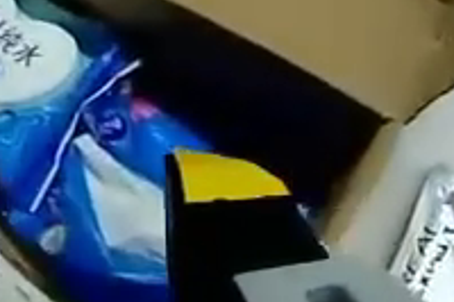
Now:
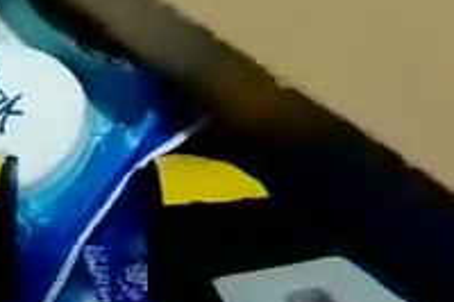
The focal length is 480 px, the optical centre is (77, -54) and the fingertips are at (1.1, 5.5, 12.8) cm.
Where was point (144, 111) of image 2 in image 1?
[111, 46]
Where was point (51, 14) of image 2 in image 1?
[54, 0]
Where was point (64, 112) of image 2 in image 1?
[64, 53]
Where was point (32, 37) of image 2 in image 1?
[42, 14]
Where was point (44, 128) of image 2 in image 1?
[52, 62]
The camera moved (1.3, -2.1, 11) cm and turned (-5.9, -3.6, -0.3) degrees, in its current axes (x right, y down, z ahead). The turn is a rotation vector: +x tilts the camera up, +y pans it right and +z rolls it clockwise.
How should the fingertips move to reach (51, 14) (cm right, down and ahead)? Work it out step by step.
In image 1: (54, 0)
Lens distortion: small
With the camera's turn undone = (54, 0) rotated by (5.9, 3.6, 0.3) degrees = (84, -50)
Disparity in y = -50 − 14 = -64 px
Pixels from centre = -50 − (-54) = 4 px
Depth = (focal length × move down − pixels from centre × move ahead) ÷ disparity = (480 × (-2.1) − 4 × 11) ÷ (-64) = (-1008 − 44) ÷ (-64) = -1052 ÷ (-64) = 16.4 cm
Right of the camera = (x − centre x) × depth ÷ focal length = (51 − 77) × 16.4 ÷ 480 = -0.9 cm
Down from the camera = (y − centre y) × depth ÷ focal length = (14 − (-54)) × 16.4 ÷ 480 = 2.3 cm
Offset = (right, down, depth) − fingertips = (-0.9, 2.3, 16.4) − (1.1, 5.5, 12.8) = (-2.0, -3.2, 3.6) cm
Is that point where the fingertips would close? no
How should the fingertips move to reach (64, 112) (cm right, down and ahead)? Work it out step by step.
In image 1: (64, 53)
Lens distortion: small
With the camera's turn undone = (64, 53) rotated by (5.9, 3.6, 0.3) degrees = (94, 2)
Disparity in y = 2 − 112 = -110 px
Pixels from centre = 2 − (-54) = 56 px
Depth = (focal length × move down − pixels from centre × move ahead) ÷ disparity = (480 × (-2.1) − 56 × 11) ÷ (-110) = (-1008 − 616) ÷ (-110) = -1624 ÷ (-110) = 14.8 cm
Right of the camera ≈ -0.4 cm
Down from the camera ≈ 5.3 cm
Offset = (right, down, depth) − fingertips = (-0.4, 5.3, 14.8) − (1.1, 5.5, 12.8) = (-1.5, -0.2, 2.0) cm
Is that point where the fingertips would close? no
